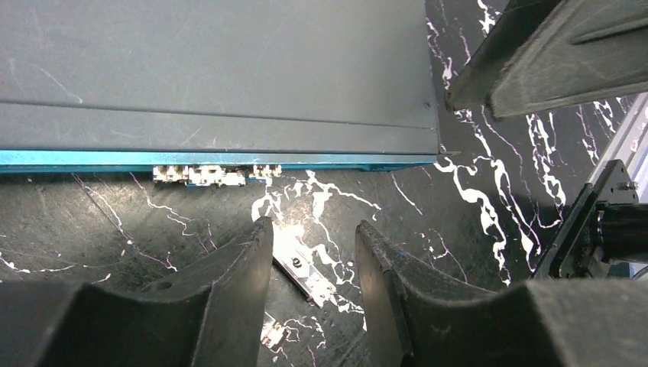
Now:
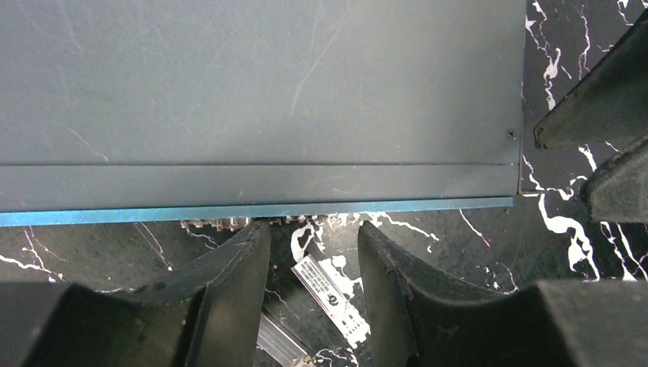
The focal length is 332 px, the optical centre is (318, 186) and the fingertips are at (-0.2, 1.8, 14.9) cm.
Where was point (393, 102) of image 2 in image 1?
[337, 72]
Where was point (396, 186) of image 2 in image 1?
[346, 141]
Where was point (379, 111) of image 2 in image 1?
[327, 78]
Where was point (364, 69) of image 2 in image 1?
[311, 43]
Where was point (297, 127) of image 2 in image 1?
[261, 86]
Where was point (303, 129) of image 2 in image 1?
[267, 88]
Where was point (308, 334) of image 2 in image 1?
[275, 304]
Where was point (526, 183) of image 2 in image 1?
[443, 151]
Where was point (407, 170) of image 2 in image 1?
[354, 128]
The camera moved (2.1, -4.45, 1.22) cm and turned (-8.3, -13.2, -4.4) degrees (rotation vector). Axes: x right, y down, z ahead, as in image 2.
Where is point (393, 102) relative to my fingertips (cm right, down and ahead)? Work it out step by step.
Same point in image 1: (337, 72)
Lens distortion: small
Corrected for the turn = (337, 72) rotated by (8.3, 13.2, 4.4) degrees = (432, 13)
Parallax in y = 13 − 102 = -89 px
Pixels from centre = 13 − 186 = -173 px
Depth = (focal length × move down − pixels from centre × move ahead) ÷ parallax = (332 × (-4.45) − (-173) × 1.22) ÷ (-89) = (-1477.4 − (-211.06)) ÷ (-89) = -1266.34 ÷ (-89) = 14.2 cm
Right of the camera = (x − centre x) × depth ÷ focal length = (393 − 318) × 14.2 ÷ 332 = 3.2 cm
Down from the camera = (y − centre y) × depth ÷ focal length = (102 − 186) × 14.2 ÷ 332 = -3.6 cm
Offset = (right, down, depth) − fingertips = (3.2, -3.6, 14.2) − (-0.2, 1.8, 14.9) = (3.4, -5.4, -0.7) cm
Would the fingertips close on that exact spot? no
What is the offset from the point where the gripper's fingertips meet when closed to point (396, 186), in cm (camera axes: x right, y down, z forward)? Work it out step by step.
Same point in image 1: (346, 141)
Lens distortion: small
Corrected for the turn = (346, 141) rotated by (8.3, 13.2, 4.4) degrees = (434, 93)
Parallax in y = 93 − 186 = -93 px
Pixels from centre = 93 − 186 = -93 px
Depth = (focal length × move down − pixels from centre × move ahead) ÷ parallax = (332 × (-4.45) − (-93) × 1.22) ÷ (-93) = (-1477.4 − (-113.46)) ÷ (-93) = -1363.94 ÷ (-93) = 14.7 cm
Right of the camera = (x − centre x) × depth ÷ focal length = (396 − 318) × 14.7 ÷ 332 = 3.5 cm
Down from the camera = (y − centre y) × depth ÷ focal length = (186 − 186) × 14.7 ÷ 332 = 0.0 cm
Offset = (right, down, depth) − fingertips = (3.5, 0.0, 14.7) − (-0.2, 1.8, 14.9) = (3.7, -1.8, -0.2) cm
Would the fingertips close on that exact spot? maybe
